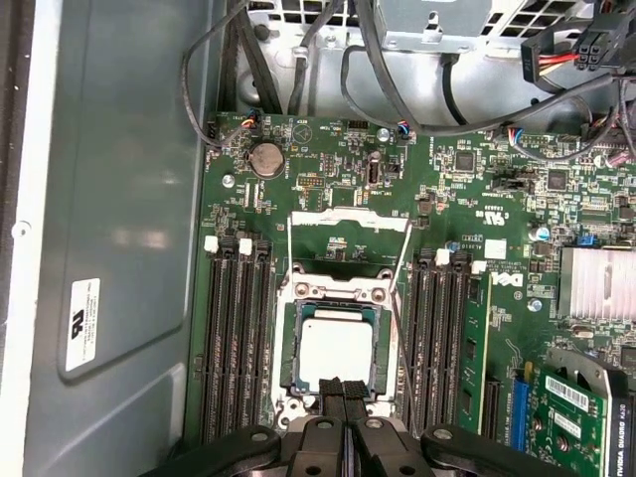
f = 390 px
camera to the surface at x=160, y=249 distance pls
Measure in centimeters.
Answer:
19.9
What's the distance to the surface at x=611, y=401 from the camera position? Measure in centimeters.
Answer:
17.0
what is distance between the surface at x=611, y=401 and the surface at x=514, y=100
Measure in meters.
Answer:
0.186
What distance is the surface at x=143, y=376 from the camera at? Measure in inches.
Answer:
7.4
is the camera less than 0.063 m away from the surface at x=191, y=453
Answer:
no
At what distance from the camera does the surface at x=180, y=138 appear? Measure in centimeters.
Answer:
21.4
